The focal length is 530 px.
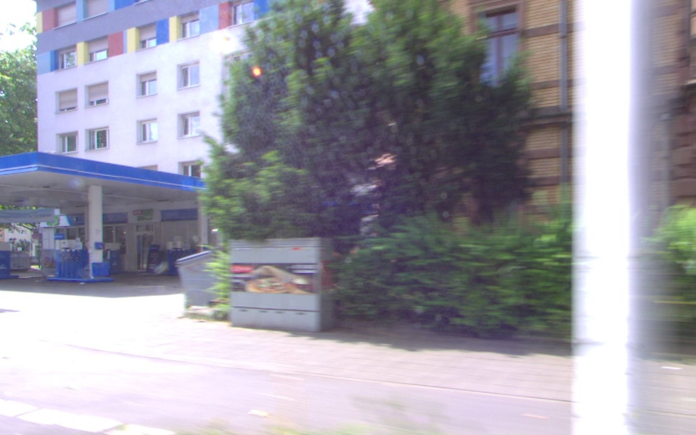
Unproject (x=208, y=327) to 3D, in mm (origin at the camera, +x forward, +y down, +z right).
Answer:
(10143, 1998, -2613)

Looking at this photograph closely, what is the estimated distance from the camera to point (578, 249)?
7154mm

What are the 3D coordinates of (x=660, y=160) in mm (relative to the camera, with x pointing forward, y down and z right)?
(1932, -212, 1198)

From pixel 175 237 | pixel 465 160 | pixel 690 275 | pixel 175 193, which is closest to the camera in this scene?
pixel 690 275

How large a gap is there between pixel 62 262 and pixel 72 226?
13.5 meters

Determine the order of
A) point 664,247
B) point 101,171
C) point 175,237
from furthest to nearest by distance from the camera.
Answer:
point 175,237
point 101,171
point 664,247

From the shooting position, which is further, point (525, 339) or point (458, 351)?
point (525, 339)

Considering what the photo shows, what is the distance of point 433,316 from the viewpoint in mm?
8419

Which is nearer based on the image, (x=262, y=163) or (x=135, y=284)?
(x=262, y=163)

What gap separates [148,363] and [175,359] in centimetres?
34

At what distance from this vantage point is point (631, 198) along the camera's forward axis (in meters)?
1.94

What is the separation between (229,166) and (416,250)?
4.32 m

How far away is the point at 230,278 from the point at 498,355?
220 inches

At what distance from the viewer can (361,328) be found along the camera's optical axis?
9111 mm

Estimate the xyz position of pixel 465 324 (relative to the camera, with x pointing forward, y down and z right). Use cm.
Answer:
(799, 160, 183)

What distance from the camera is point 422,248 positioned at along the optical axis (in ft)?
27.2

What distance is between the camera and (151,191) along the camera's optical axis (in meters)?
28.8

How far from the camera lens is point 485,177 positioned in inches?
339

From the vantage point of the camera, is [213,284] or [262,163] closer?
[262,163]

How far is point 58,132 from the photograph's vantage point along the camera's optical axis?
4000 cm

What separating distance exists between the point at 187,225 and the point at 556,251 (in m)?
28.8

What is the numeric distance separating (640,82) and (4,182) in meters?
28.8

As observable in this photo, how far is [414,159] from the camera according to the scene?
8.78m
